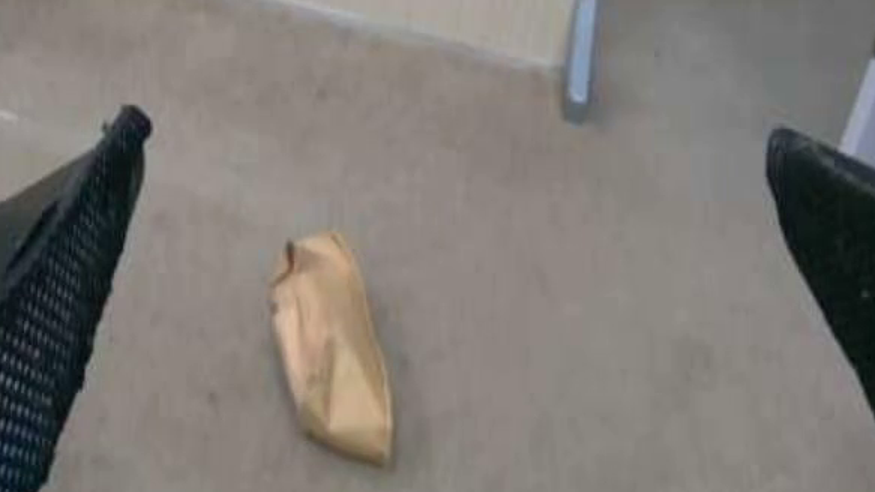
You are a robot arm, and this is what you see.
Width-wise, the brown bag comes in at 0.083 metres.
